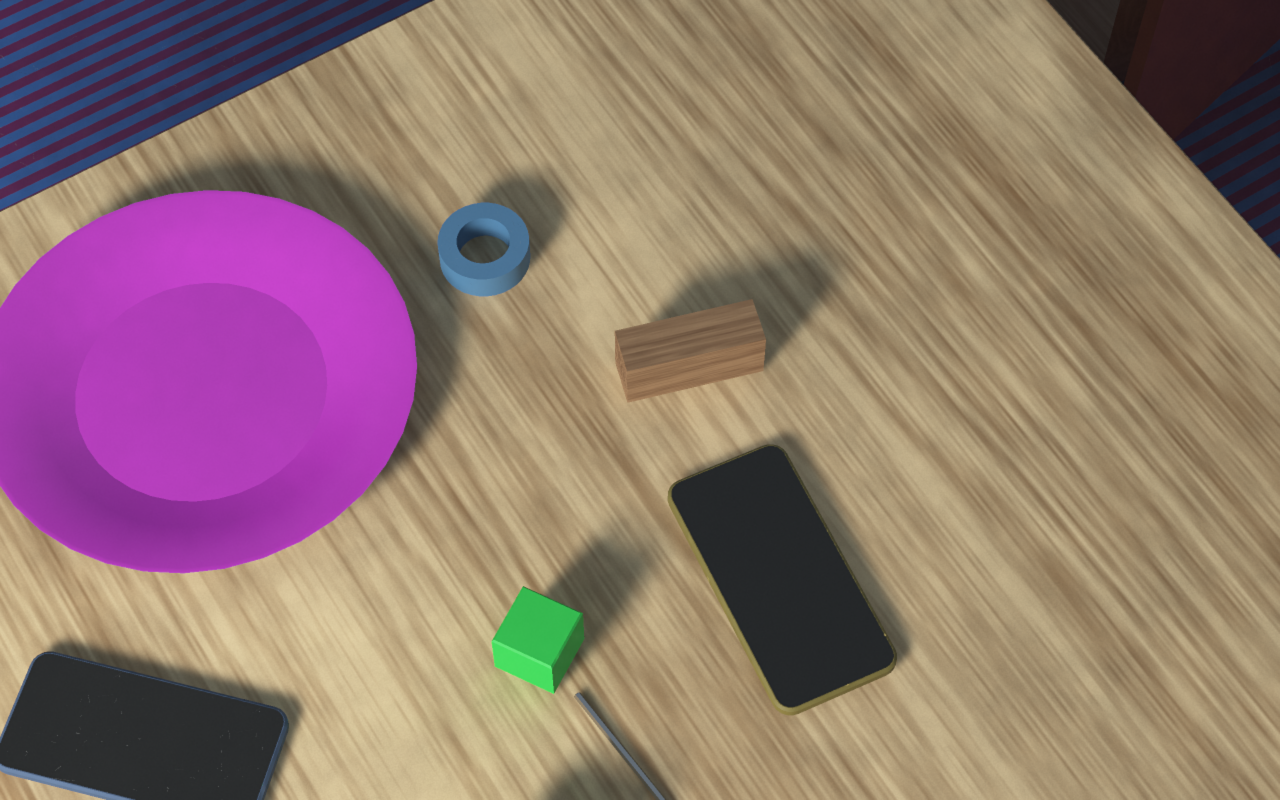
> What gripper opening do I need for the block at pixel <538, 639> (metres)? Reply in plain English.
The block at pixel <538, 639>: about 0.04 m.
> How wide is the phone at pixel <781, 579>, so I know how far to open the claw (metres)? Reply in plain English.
It's about 0.07 m across.
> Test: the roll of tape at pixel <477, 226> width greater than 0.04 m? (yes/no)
yes
